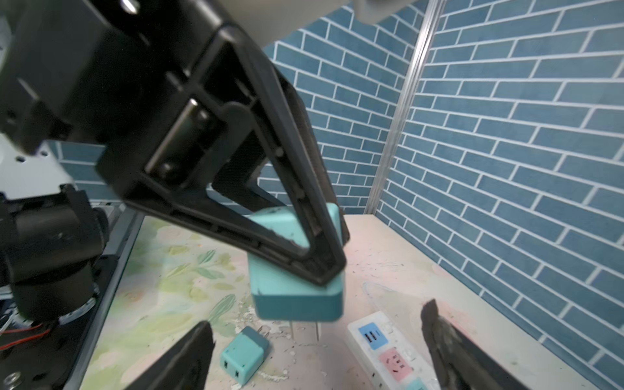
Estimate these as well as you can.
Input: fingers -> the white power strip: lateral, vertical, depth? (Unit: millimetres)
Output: Right by 107 mm, down by 231 mm, forward by 112 mm.
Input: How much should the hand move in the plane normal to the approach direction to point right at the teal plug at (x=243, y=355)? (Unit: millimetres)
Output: Left by 87 mm, down by 184 mm.
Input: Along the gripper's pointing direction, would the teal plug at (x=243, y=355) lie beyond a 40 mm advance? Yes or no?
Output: Yes.
